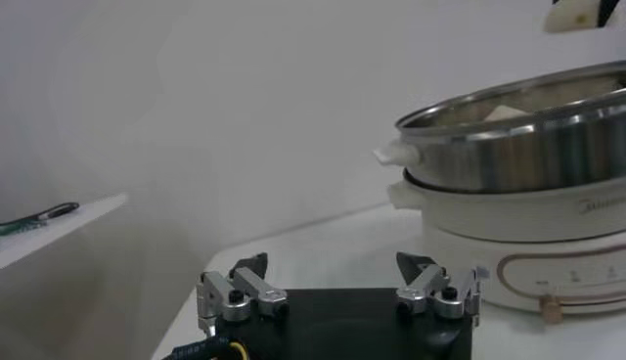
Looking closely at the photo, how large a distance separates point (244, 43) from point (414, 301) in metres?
0.67

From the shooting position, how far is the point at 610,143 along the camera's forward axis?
10.28 inches

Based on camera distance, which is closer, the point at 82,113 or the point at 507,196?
the point at 507,196

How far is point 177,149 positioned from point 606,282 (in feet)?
2.49

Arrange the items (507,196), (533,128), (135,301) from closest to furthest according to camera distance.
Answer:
(533,128) < (507,196) < (135,301)

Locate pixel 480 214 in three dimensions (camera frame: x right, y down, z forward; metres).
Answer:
(0.173, 0.033, 0.335)

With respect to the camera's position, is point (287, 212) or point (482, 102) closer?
point (482, 102)

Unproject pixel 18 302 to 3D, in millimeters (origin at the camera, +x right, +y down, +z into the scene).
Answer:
(-783, 314, 838)

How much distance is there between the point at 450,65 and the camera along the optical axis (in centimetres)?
70.0

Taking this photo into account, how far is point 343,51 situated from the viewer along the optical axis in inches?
27.21

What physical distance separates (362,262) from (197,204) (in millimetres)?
437

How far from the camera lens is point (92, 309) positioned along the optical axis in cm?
84.6

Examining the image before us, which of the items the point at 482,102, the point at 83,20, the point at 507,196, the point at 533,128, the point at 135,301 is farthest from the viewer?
the point at 135,301

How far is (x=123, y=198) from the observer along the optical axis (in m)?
0.69

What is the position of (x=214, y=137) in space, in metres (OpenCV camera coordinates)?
(-0.232, -0.104, 0.733)

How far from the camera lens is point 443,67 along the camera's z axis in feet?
2.30

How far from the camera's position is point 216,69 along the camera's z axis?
69.7 centimetres

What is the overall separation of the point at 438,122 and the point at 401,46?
269mm

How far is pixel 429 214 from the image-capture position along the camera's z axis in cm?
40.1

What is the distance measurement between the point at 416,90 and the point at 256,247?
504 millimetres

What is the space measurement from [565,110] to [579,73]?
262 mm

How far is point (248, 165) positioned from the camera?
75.2 cm

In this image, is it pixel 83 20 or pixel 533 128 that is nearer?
pixel 533 128
